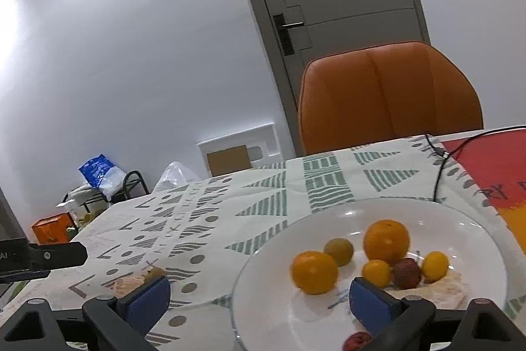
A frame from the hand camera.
Which direction, right or left, would a camera pan that heads away from the dark red fruit near (x=356, y=339)?
left
The dark red fruit near (x=356, y=339) lands on which side, right or left, if the image is flipped side-to-side?
left
Turn the image upside down: which of the dark red fruit near (x=356, y=339) or the small brown-green round fruit near (x=338, y=248) would now appear higher?
the dark red fruit
